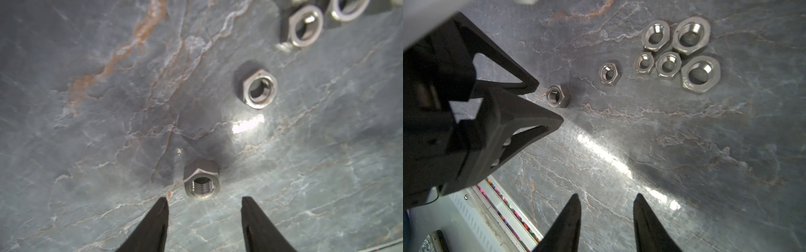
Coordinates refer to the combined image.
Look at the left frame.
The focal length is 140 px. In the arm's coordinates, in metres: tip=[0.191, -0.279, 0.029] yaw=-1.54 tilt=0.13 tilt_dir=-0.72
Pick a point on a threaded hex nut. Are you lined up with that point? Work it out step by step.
Threaded hex nut: at (201, 183)
Where the gripper would land: (202, 191)
Error right in the image ≈ 0.000 m
Error up in the image ≈ 0.004 m
Image right, in the arm's axes = (cos(yaw), sin(yaw)) = (cos(-1.54), sin(-1.54)) = (0.031, -1.000)
Image up, in the arm's axes = (-sin(yaw), cos(yaw)) = (1.000, 0.031)
Move = error right * image right + error up * image up = 0.000 * (0.031, -1.000) + 0.004 * (1.000, 0.031) = (0.004, 0.000) m
Goal = tip + move = (0.191, -0.279) + (0.004, 0.000) = (0.195, -0.279) m
Length of the move = sqrt(0.004^2 + 0.000^2) = 0.004 m
Lined up (within 0.02 m)? 0.004 < 0.02, so yes
